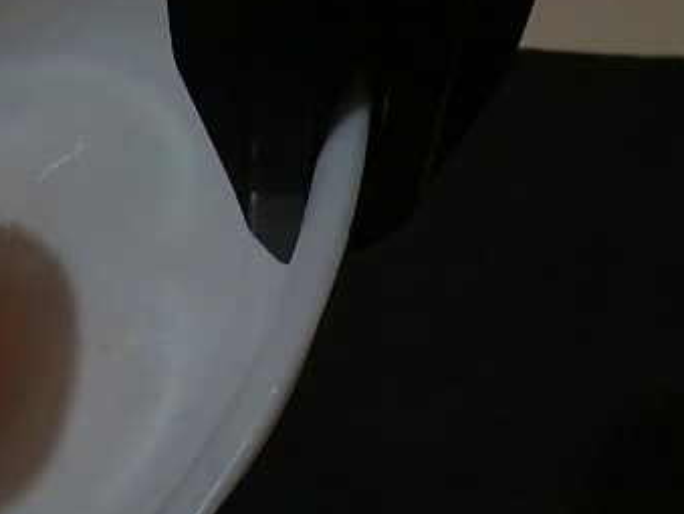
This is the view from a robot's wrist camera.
Work out how far the surface at x=109, y=140 is from the camera's viewpoint. Report lengths in m. Round it. Return JSON.
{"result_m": 0.15}
Report the depth value at the surface at x=178, y=299. Report lengths in m. Round it. Return JSON.
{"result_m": 0.13}
Locate the black mat with one point. Return JSON.
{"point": [576, 351]}
